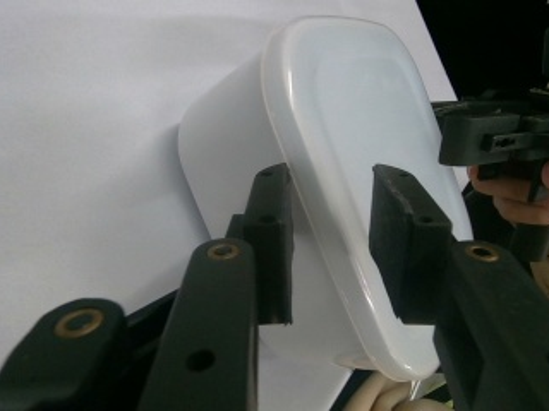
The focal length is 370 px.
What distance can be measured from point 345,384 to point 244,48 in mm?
185

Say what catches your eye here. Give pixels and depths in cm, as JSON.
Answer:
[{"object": "translucent lid", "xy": [347, 103], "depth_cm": 11.7}]

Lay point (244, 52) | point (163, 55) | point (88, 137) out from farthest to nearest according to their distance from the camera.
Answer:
point (244, 52)
point (163, 55)
point (88, 137)

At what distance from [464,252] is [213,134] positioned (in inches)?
3.42

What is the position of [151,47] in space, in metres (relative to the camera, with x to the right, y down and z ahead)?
(-0.050, -0.065, 0.156)

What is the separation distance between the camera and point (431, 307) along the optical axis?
0.073 metres

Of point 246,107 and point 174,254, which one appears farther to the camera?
point 174,254

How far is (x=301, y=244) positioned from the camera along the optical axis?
10.7cm

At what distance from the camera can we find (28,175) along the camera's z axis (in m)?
0.113

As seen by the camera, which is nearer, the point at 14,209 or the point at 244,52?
the point at 14,209

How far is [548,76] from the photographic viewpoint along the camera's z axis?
0.217 meters

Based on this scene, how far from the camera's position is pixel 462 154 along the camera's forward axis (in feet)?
0.540

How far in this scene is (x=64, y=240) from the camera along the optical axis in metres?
0.115

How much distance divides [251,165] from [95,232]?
54 mm

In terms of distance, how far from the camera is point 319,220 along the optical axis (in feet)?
0.323

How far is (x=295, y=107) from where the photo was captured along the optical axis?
0.325 feet

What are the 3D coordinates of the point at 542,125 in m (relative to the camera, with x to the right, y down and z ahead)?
(0.127, -0.038, 0.164)

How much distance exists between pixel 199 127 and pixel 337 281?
0.072m
